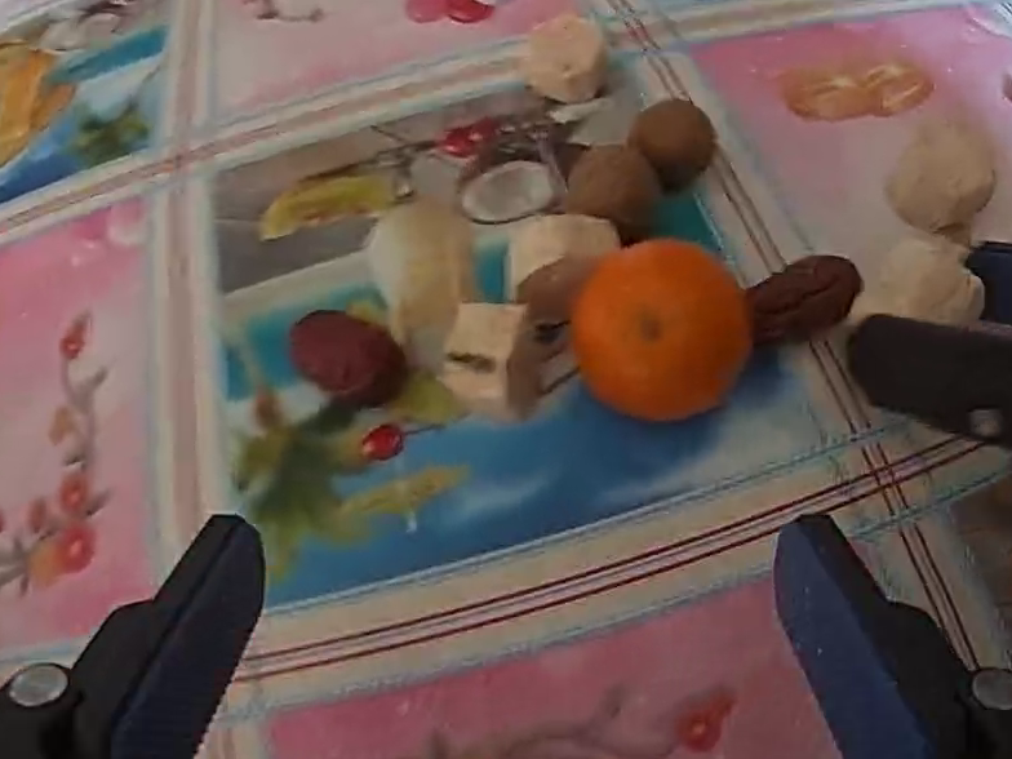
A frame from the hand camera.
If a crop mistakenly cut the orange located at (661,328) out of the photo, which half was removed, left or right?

right

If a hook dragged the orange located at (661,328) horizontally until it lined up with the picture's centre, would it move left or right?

left

